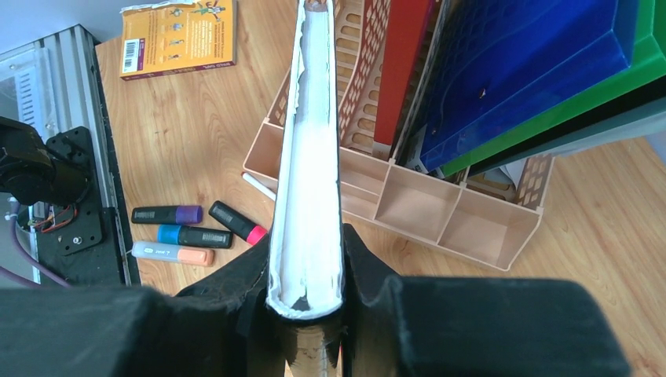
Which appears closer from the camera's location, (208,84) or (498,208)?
(498,208)

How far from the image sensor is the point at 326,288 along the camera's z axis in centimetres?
7.7

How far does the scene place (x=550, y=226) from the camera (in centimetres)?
42.4

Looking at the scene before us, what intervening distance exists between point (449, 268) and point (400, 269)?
6.2cm

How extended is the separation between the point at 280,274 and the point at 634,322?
497 millimetres

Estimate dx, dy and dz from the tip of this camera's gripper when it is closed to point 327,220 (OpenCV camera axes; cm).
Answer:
(0.5, -0.9, -6.1)

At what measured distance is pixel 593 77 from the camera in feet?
0.533

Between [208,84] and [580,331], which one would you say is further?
[208,84]

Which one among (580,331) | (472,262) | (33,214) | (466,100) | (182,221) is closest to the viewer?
(580,331)

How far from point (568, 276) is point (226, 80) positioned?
0.550 metres

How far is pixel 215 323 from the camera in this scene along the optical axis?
52 mm

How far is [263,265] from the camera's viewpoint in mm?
92

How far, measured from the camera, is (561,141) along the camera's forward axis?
0.793ft

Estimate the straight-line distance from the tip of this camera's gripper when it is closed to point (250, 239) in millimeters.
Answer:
323

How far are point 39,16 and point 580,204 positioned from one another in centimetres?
88.7

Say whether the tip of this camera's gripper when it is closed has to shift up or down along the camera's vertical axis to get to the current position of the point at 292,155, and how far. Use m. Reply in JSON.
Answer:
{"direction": "up", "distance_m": 0.027}

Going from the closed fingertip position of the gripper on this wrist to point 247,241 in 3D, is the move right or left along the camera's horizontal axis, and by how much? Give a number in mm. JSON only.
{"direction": "left", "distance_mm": 107}

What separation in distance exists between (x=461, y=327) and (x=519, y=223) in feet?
1.393

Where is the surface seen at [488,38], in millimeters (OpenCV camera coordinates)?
(138, -129, 291)

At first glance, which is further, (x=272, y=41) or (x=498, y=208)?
(x=272, y=41)

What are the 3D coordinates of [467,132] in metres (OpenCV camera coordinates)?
(0.106, -0.042, 0.258)

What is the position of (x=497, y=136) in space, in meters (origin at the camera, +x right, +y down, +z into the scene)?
(0.120, -0.036, 0.240)

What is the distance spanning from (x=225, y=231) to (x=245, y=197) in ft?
0.180

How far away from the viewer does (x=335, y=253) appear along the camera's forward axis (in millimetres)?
83

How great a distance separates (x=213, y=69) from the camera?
0.546 metres

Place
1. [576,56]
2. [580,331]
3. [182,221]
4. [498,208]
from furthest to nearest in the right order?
[182,221] > [498,208] > [576,56] > [580,331]

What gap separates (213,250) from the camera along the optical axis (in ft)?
1.537
